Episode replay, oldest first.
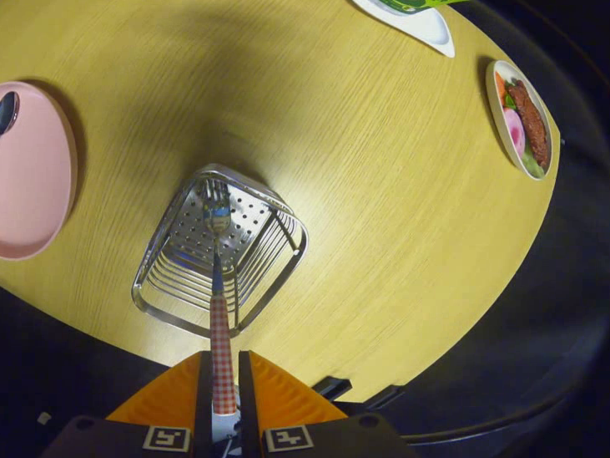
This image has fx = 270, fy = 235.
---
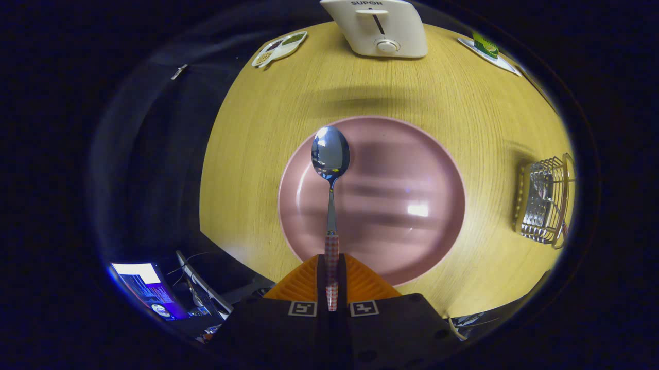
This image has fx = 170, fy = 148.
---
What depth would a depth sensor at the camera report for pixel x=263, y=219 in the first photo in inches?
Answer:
~9.2 inches
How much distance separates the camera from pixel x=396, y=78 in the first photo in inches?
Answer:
~8.7 inches
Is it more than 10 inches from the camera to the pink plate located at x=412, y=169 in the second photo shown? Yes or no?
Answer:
No
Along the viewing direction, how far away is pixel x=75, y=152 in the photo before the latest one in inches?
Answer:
~6.5 inches
